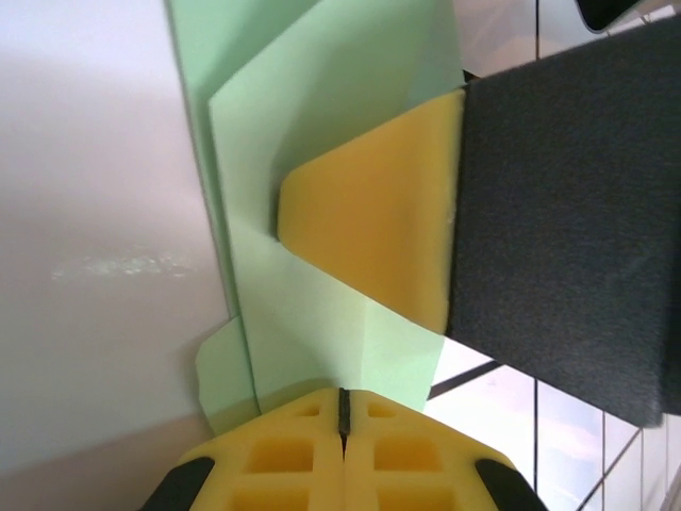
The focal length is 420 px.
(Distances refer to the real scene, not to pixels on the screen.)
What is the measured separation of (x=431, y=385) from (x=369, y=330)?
1.39 inches

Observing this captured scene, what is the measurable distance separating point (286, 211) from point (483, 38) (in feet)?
0.36

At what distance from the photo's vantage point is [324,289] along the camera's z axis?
0.322 ft

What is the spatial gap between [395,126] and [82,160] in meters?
0.05

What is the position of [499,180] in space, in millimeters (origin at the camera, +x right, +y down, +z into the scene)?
(22, -11, 58)

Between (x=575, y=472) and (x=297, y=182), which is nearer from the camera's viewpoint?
(x=297, y=182)

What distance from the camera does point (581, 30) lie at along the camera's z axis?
210mm

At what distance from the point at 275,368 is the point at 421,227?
48mm

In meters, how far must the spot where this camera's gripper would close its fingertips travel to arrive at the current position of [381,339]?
0.02

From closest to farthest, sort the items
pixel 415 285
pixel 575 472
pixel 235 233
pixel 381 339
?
pixel 415 285, pixel 235 233, pixel 381 339, pixel 575 472

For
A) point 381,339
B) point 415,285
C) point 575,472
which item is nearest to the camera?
point 415,285

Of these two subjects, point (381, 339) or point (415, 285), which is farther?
point (381, 339)

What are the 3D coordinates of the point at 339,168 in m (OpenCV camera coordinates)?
(0.000, -0.015, 0.071)

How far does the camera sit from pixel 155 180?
72 millimetres

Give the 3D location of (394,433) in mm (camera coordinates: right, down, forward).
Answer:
(10, 30, 72)

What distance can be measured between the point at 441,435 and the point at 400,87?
88 mm

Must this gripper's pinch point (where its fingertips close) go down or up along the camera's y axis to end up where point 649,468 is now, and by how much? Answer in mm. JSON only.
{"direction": "down", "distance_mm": 138}

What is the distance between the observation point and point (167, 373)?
74mm

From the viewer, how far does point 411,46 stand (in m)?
0.12

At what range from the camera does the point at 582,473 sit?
22.7 cm

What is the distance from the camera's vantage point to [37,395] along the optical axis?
61 millimetres

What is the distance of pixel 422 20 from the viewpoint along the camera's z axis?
12.0 cm

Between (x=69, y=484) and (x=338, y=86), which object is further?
(x=338, y=86)

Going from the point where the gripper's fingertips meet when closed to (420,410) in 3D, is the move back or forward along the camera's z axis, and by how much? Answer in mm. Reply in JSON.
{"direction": "forward", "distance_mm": 32}

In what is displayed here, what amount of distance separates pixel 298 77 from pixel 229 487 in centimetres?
7.9

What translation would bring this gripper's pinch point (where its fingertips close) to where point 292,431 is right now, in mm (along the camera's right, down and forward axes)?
(-9, -4, -21)

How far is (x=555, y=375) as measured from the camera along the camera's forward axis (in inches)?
2.31
